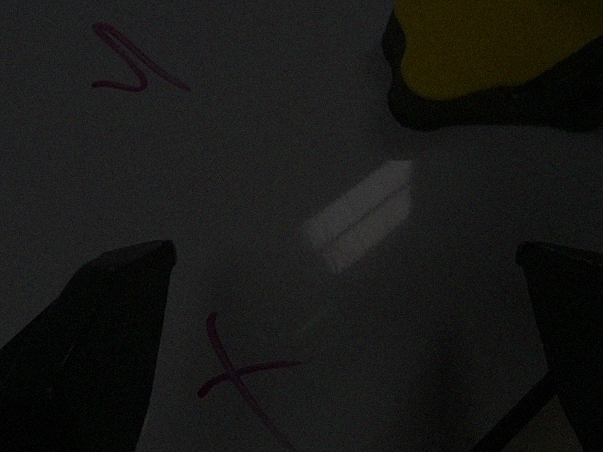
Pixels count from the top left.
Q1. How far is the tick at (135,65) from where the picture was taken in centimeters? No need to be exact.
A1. 15

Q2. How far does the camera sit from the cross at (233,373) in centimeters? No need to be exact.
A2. 12

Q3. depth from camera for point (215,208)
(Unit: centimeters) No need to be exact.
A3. 14

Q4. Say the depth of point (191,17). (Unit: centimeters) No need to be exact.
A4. 16

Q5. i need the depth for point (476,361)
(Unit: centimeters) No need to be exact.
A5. 13

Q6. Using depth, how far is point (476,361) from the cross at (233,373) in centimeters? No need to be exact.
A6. 6

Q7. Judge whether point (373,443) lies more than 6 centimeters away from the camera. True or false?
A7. true

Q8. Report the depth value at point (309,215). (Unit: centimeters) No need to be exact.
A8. 14

